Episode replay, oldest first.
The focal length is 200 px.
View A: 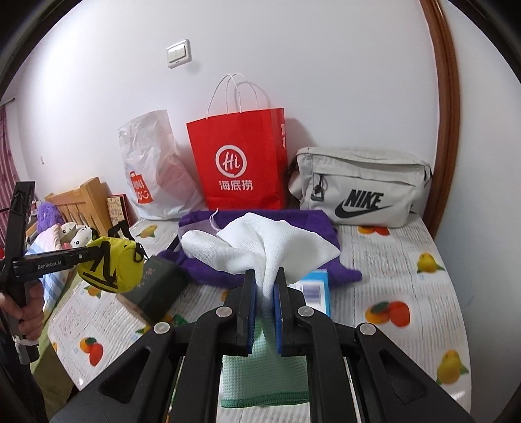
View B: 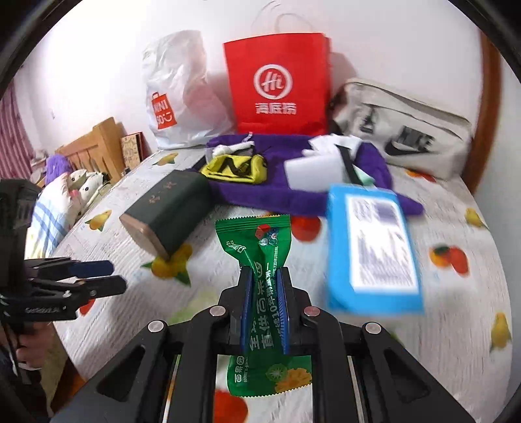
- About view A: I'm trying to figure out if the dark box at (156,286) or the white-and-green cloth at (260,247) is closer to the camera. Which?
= white-and-green cloth
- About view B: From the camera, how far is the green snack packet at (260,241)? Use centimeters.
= 12.7
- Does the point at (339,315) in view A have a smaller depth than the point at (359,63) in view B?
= Yes.
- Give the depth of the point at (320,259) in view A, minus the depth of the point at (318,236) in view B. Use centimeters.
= -11.3
